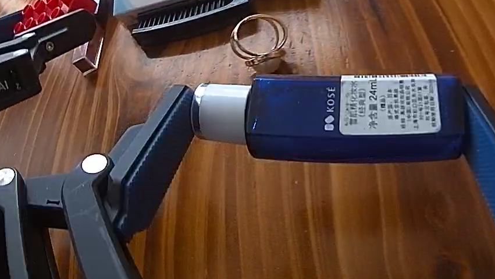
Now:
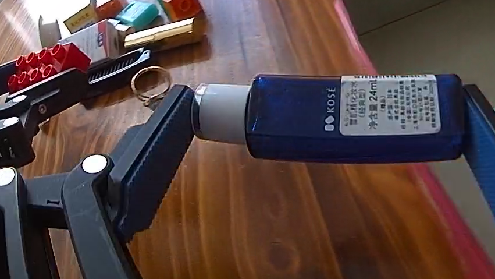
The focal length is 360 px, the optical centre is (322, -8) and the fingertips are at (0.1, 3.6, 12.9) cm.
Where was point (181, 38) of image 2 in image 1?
out of view
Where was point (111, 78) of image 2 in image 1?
[191, 22]
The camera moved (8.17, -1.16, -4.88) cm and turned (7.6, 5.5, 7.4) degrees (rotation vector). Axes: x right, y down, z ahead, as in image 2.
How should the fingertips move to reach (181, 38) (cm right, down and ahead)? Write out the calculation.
Same point in image 1: out of view, so can't triangulate
Depth ≈ 31.0 cm
Right of the camera ≈ -12.9 cm
Down from the camera ≈ 4.2 cm
Offset = (right, down, depth) - fingertips = (-12.9, 4.2, 31.0) - (0.1, 3.6, 12.9) = (-13.0, 0.6, 18.1) cm
Would closing now pinch that exact spot? no
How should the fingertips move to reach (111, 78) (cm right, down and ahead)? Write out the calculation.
Same point in image 1: (191, 22)
Lens distortion: too large to triangulate
Depth ≈ 28.4 cm
Right of the camera ≈ -19.5 cm
Down from the camera ≈ 8.0 cm
Offset = (right, down, depth) - fingertips = (-19.5, 8.0, 28.4) - (0.1, 3.6, 12.9) = (-19.6, 4.4, 15.5) cm
Would closing now pinch that exact spot? no
